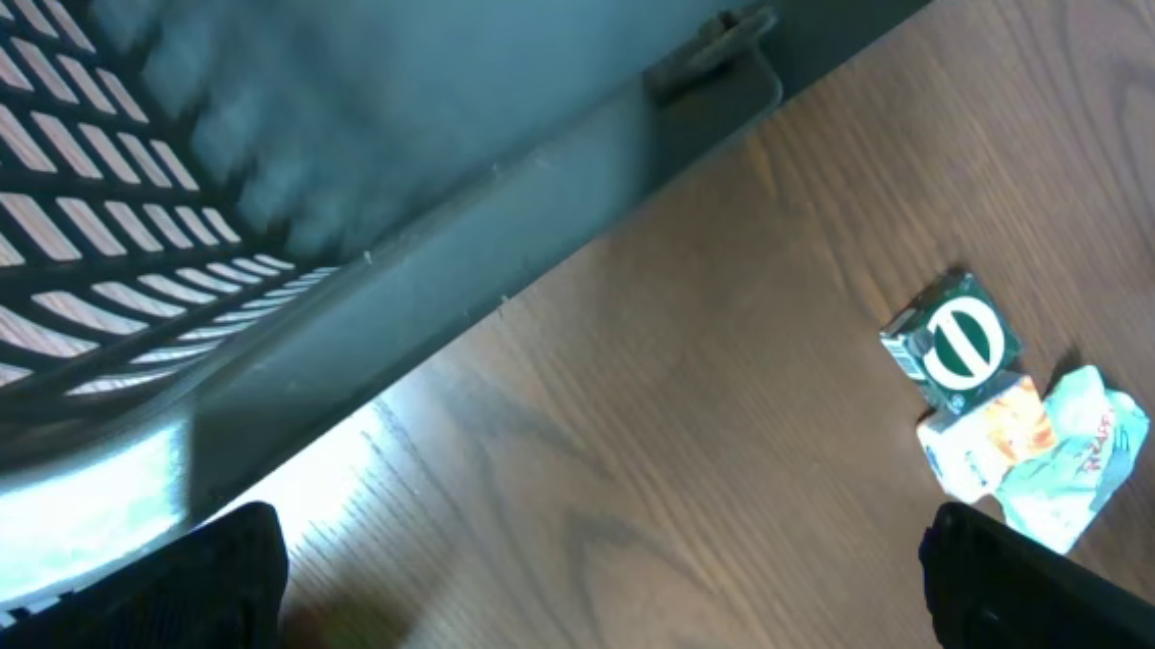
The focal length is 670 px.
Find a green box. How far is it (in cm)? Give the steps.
Position in the image: (949, 339)
Edges: (919, 297), (991, 393)
Apparent size = √((991 − 919)² + (393 − 297)²) = 120 px
Actual size ≈ 7.3 cm
Distance from the camera = focal length × actual size ÷ apparent size = 670 × 7.3 ÷ 120 = 40.8 cm
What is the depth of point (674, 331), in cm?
39.0
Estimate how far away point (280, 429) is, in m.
0.089
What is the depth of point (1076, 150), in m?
0.435
